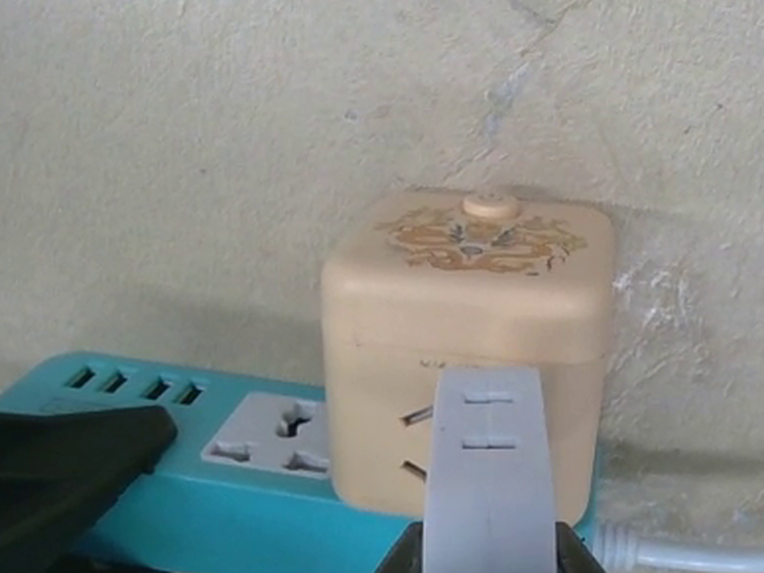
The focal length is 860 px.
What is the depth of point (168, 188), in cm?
21.8
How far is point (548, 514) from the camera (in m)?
0.117
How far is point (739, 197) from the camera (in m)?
0.199
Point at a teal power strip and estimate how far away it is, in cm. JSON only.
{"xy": [233, 520], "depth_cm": 20.3}
